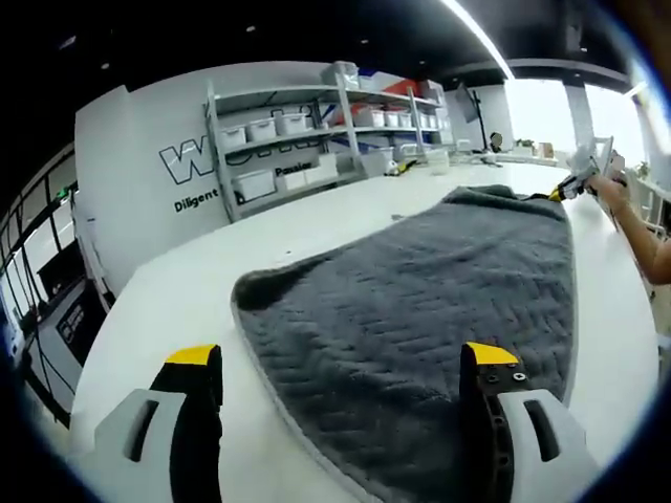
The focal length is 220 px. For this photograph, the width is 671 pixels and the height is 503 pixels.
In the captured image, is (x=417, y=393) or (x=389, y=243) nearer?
(x=417, y=393)

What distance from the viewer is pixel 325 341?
18.0 cm

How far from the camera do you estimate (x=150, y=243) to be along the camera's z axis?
1753mm

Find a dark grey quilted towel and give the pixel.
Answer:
[419,304]

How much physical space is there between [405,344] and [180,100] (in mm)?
2980

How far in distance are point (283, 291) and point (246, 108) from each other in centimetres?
273.6

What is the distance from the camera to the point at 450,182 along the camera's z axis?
76.3cm

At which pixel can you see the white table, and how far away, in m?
(178, 304), 0.296 m

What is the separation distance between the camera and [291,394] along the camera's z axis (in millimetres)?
132

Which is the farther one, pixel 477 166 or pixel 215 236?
pixel 477 166

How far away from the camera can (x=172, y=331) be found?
22.7cm

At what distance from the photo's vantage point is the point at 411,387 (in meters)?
0.12

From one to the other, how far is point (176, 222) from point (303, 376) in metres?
2.56

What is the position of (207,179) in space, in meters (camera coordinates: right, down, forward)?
(-1.490, -0.796, 2.085)

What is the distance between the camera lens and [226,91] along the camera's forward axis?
193.7cm

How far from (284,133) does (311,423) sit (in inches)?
95.81

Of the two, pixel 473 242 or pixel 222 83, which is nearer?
pixel 473 242

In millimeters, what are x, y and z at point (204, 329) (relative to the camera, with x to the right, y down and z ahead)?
(-167, 98, 226)

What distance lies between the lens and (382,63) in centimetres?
301.9
